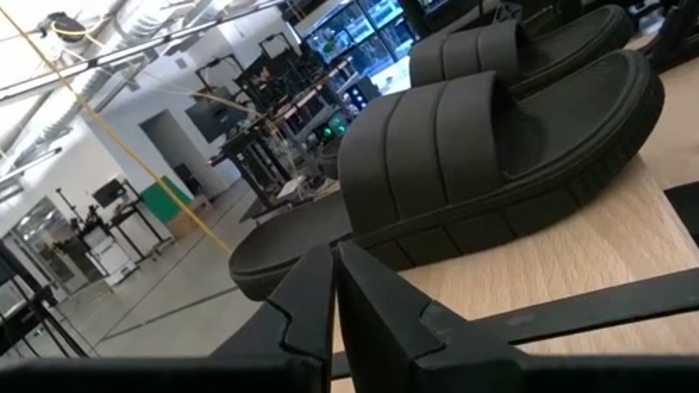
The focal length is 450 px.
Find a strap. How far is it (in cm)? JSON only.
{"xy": [456, 55], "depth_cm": 28.0}
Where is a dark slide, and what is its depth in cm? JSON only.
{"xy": [533, 62], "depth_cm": 27.6}
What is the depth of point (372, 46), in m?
4.762
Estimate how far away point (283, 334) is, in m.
0.062
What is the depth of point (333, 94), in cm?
485.6
